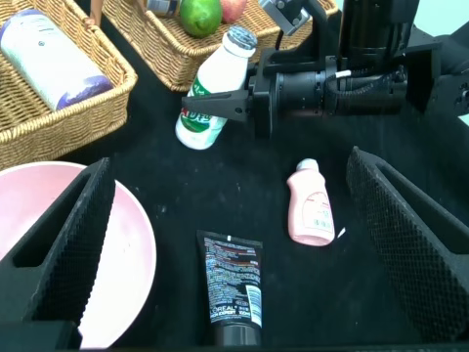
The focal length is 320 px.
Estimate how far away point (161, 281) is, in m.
0.297
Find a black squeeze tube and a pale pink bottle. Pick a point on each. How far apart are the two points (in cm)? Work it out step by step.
Black squeeze tube: at (229, 253), depth ~ 32.3 cm
Pale pink bottle: at (312, 226), depth ~ 35.8 cm
Offset across the image ~ 9.9 cm
Depth offset = 35.8 - 32.3 = 3.5 cm
Total distance = sqrt(offset across the image**2 + depth offset**2) = sqrt(9.9**2 + 3.5**2) = 10.5 cm
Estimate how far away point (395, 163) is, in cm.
50.8
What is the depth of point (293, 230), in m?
0.361
